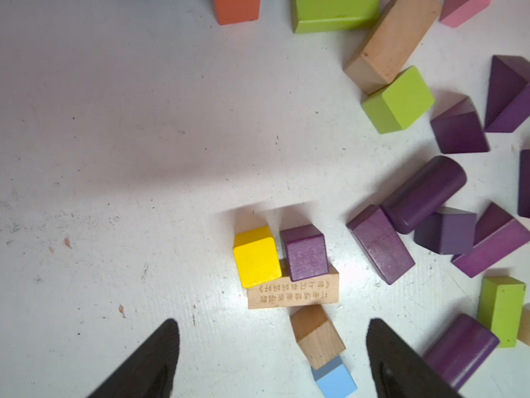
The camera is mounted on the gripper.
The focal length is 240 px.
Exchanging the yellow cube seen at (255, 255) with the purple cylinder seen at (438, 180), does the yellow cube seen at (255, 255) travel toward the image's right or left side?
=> Right.
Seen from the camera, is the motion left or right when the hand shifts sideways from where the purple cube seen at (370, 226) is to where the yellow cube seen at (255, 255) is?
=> Left.
